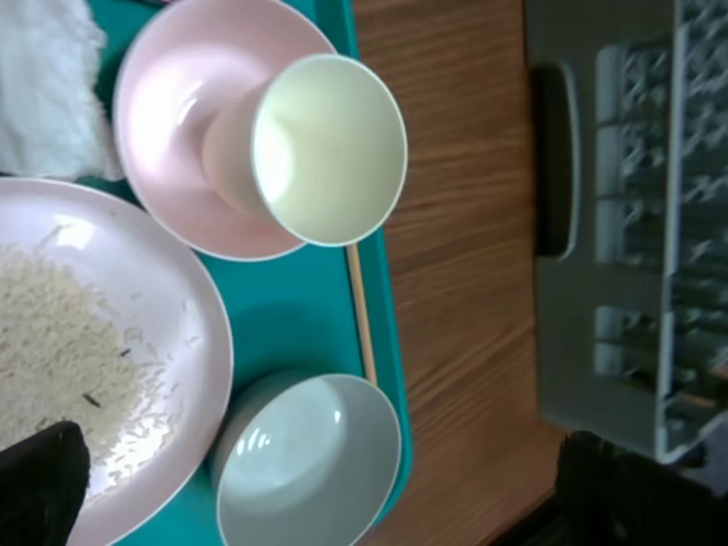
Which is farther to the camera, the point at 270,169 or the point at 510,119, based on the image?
the point at 510,119

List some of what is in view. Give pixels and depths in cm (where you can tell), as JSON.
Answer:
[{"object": "cup", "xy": [326, 150]}, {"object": "napkin", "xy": [21, 76], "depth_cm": 17.2}, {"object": "saucer", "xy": [164, 152], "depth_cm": 23.5}]

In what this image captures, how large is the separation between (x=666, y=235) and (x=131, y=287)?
1.141 feet

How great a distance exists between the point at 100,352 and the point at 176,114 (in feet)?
0.412

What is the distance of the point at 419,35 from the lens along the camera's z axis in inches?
12.93

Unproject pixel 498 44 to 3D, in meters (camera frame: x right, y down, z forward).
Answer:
(0.098, -0.169, 0.371)

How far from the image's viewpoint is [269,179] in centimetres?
27.7

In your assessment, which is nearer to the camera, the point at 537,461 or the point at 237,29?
the point at 237,29

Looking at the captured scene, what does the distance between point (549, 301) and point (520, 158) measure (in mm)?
125

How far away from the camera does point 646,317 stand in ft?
1.252

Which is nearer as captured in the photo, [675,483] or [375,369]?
[675,483]

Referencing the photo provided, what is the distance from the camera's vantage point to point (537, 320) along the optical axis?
1.479ft

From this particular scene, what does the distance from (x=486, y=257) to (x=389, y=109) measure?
208mm

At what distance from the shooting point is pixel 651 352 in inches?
15.19

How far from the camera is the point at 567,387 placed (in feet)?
1.475

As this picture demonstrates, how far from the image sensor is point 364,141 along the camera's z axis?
23.4 cm

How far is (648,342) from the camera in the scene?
38.6cm

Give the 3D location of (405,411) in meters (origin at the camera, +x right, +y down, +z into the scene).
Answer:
(0.029, 0.100, 0.358)
